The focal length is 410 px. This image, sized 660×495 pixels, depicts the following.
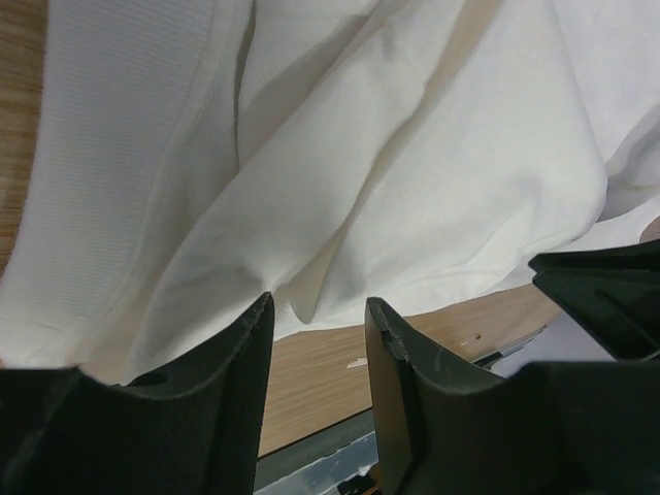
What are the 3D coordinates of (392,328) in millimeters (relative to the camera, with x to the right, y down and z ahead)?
(16, 21, 107)

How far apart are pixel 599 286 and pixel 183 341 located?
0.838 ft

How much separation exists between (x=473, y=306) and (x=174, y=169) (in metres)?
0.333

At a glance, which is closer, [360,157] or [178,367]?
[178,367]

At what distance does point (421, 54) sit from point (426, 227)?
7.5 centimetres

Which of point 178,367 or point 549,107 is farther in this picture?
point 549,107

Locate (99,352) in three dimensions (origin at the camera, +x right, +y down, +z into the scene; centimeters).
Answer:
(-7.3, 3.2, 12.6)

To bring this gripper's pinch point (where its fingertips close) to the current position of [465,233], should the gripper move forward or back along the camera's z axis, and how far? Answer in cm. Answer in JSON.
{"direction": "forward", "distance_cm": 2.7}

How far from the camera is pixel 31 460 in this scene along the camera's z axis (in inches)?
1.18

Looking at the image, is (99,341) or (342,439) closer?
(99,341)

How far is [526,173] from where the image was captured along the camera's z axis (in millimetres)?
174

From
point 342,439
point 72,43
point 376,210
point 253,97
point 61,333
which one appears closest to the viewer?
point 72,43

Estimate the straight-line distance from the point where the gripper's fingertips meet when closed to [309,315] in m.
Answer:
0.013

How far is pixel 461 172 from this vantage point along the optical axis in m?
0.148

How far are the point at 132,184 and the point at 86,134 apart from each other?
0.046 ft

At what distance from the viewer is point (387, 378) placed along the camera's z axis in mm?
93

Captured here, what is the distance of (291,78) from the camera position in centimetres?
9.1

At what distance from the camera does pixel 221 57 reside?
0.080m

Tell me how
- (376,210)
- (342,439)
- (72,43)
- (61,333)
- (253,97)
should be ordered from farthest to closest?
(342,439), (376,210), (61,333), (253,97), (72,43)

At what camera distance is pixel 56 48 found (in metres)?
0.068

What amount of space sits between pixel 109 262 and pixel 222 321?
0.045 m

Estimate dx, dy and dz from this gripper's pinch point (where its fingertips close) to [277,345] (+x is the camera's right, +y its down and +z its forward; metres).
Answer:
(-0.024, 0.031, 0.058)

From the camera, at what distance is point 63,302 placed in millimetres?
102

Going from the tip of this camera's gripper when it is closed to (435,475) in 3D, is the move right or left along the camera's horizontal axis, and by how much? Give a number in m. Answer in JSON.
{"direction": "right", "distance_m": 0.020}

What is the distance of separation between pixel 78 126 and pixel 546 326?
36.72 inches

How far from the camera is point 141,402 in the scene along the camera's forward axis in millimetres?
44

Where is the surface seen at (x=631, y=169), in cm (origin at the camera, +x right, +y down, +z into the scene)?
(22.2, -5.9, 29.6)
